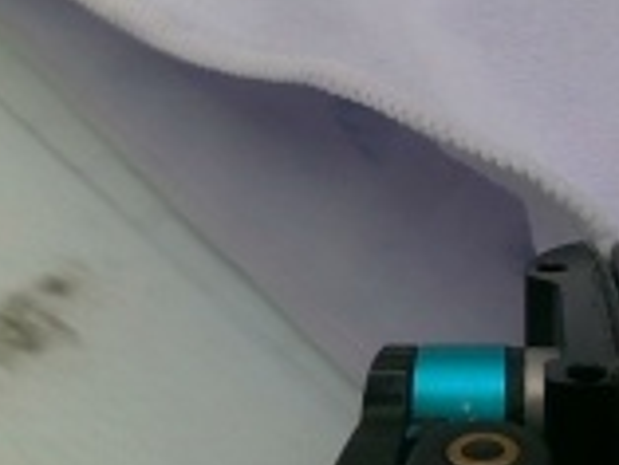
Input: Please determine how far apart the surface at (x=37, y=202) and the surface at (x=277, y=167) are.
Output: approx 5.5 centimetres
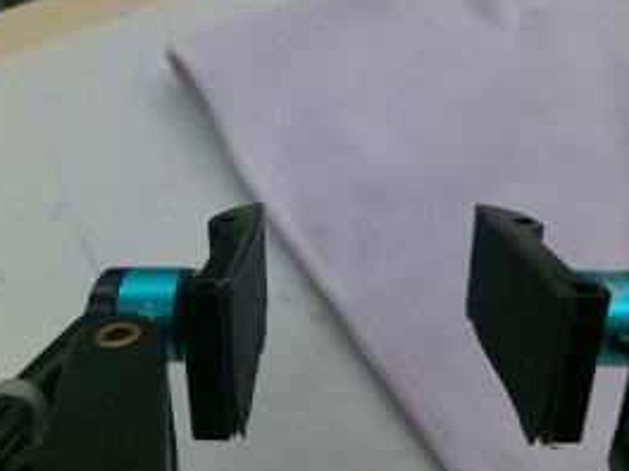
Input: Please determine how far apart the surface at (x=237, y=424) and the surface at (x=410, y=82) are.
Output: approx 20.0 centimetres
